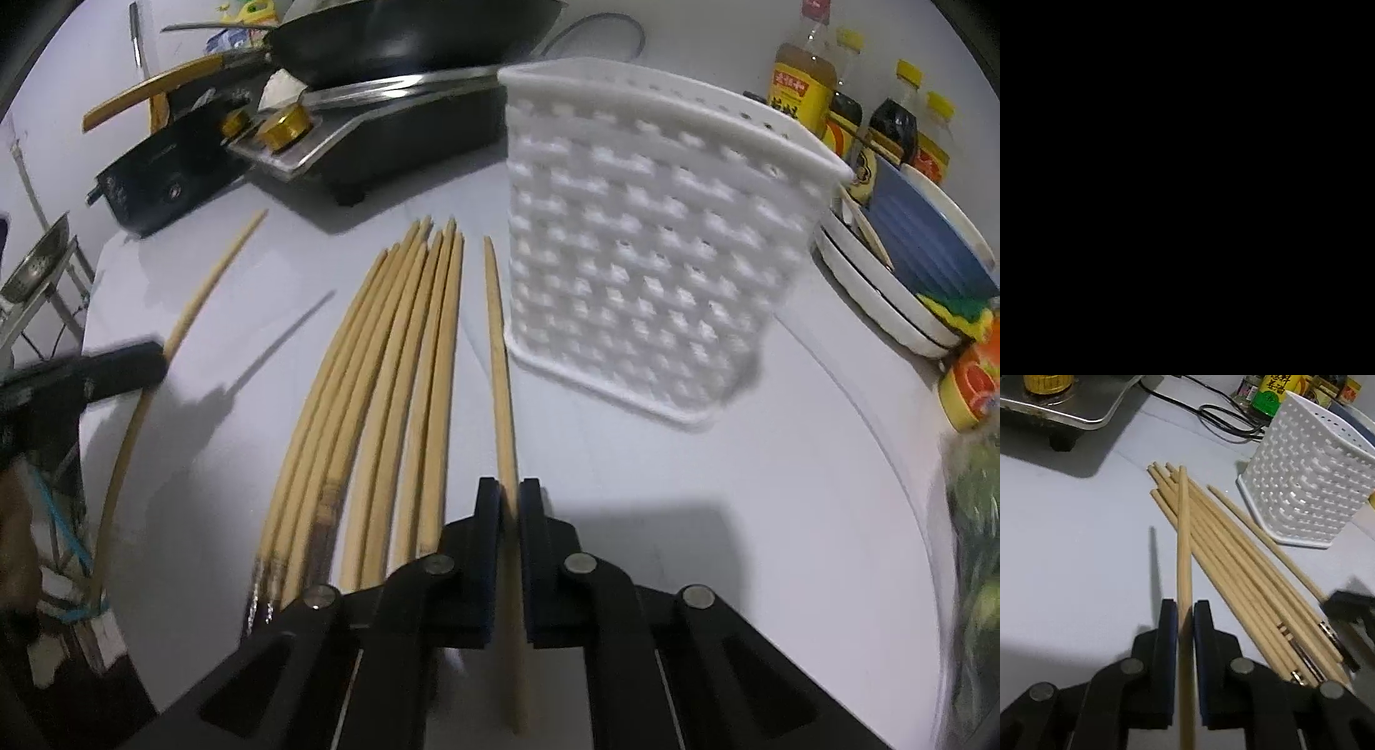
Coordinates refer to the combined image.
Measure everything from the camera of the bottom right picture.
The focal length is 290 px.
The distance from the camera to the stove at 1028,384 comes out to 0.155 metres.
The distance of the wooden chopstick at 1183,542 from the stove at 1028,384 is about 0.158 metres.
Taking depth into account, the surface at 1050,489 and the surface at 1016,439 are 0.087 metres apart.
The camera sees the wooden chopstick at 1183,542 at a depth of 0.162 metres.
Measured from the camera, the surface at 1043,622 is 0.145 metres away.
Looking through the camera, the surface at 1016,439 is about 0.228 metres away.
